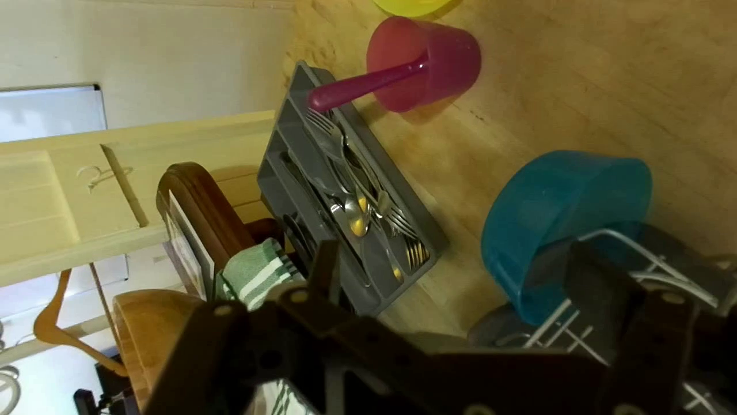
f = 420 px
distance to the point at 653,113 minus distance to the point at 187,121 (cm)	-75.7
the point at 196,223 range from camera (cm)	66.3
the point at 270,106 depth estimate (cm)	237.7
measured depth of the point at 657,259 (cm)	27.4
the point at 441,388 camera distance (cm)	7.4
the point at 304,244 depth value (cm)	66.3
